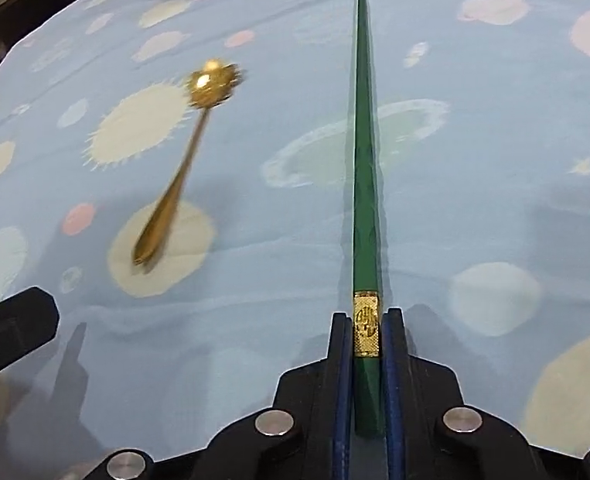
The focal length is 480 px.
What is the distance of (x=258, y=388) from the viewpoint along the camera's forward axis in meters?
0.132

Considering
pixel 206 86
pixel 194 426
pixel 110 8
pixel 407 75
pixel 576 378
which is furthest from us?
pixel 110 8

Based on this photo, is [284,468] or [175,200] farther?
[175,200]

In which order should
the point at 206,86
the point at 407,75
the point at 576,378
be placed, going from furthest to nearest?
the point at 206,86
the point at 407,75
the point at 576,378

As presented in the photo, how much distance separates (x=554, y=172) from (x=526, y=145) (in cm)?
1.5

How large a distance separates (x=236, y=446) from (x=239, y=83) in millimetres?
192

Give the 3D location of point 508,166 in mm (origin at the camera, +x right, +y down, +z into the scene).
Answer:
(70, -24, 146)

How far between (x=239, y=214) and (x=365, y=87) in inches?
2.94

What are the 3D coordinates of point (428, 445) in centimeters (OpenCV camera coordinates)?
(2.1, 3.5, 7.4)

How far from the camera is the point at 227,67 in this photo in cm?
22.5

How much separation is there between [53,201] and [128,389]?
0.124m

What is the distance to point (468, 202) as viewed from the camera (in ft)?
0.472

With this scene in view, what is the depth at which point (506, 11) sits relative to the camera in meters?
0.200

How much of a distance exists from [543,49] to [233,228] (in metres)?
0.150

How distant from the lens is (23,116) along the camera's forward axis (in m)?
0.311

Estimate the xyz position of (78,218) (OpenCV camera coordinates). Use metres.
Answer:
(-0.102, -0.008, 0.208)

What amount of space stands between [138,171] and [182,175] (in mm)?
29

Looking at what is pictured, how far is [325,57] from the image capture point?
21.9cm

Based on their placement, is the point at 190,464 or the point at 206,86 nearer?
the point at 190,464

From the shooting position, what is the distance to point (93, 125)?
25.6 centimetres

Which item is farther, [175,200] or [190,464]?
[175,200]

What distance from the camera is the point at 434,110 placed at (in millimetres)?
173

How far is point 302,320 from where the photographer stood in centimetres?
14.0
